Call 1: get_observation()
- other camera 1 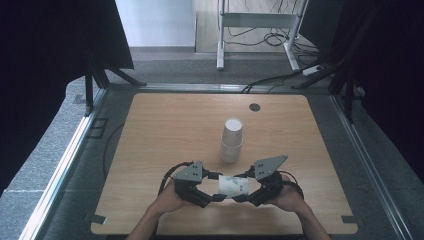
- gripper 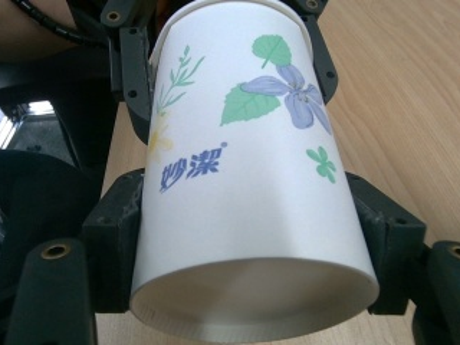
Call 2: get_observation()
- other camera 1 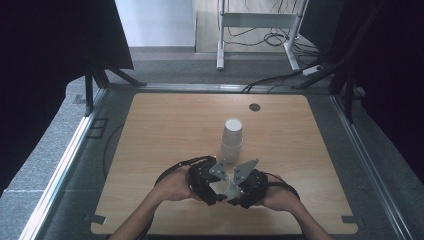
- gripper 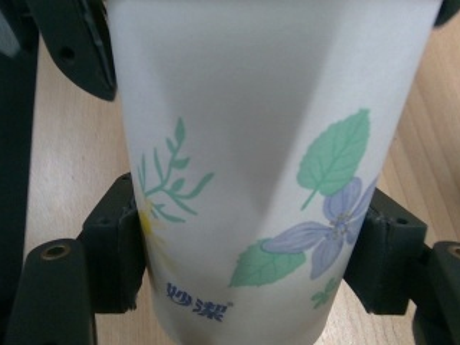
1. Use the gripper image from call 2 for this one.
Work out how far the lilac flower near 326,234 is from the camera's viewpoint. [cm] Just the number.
5.5
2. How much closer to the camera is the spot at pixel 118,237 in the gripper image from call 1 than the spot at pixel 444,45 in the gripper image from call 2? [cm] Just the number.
14.6
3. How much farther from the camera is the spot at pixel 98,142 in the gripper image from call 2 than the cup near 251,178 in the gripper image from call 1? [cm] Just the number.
10.8
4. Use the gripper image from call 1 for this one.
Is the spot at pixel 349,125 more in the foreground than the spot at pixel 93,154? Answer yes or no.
Yes.
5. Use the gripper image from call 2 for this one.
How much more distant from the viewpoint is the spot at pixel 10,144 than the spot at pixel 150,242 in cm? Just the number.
14.0
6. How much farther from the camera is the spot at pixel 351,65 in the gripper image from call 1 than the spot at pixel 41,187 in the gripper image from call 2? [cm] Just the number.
18.8
